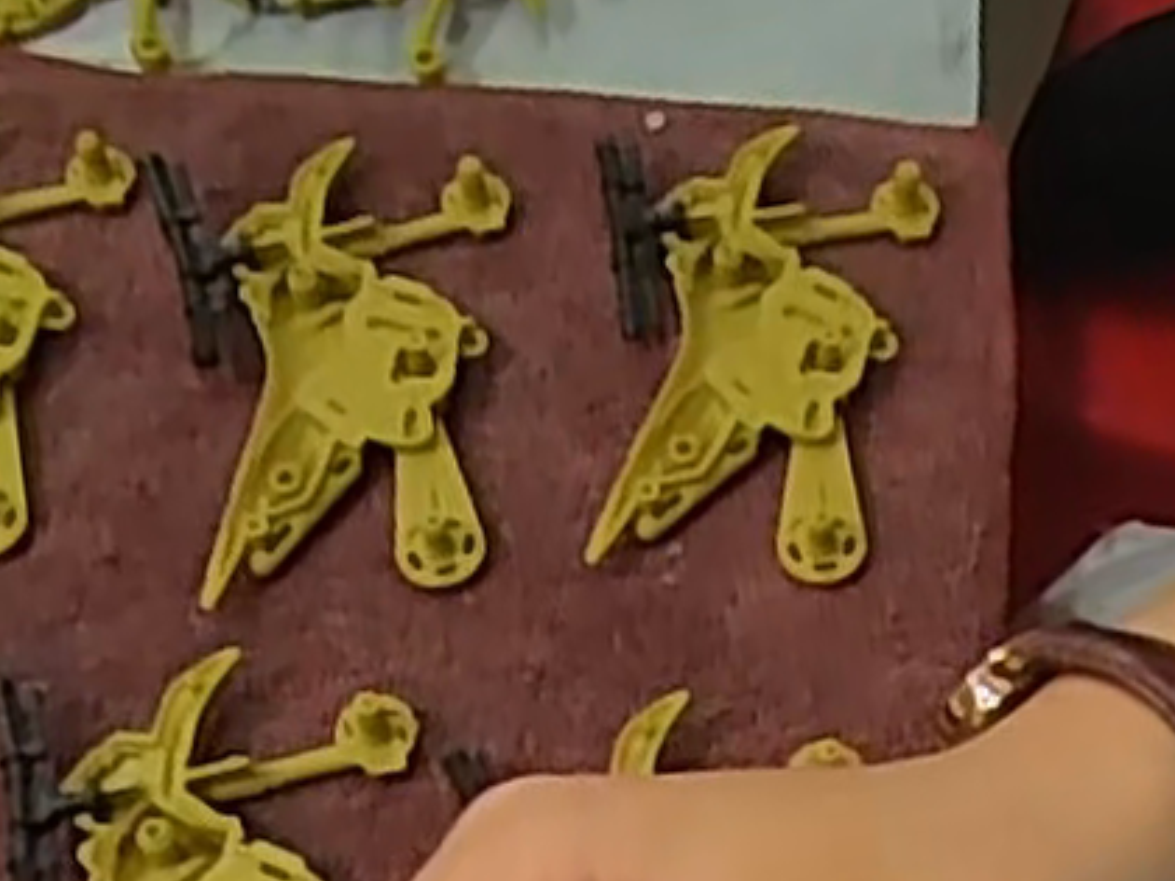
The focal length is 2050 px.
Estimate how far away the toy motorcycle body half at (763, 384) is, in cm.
40.0
